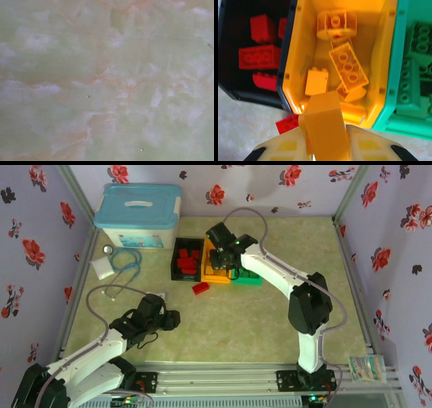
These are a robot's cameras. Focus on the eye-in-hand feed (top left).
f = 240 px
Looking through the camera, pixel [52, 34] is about 0.15 meters away.
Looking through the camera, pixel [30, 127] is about 0.14 meters away.
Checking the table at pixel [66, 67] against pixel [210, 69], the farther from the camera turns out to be pixel [210, 69].
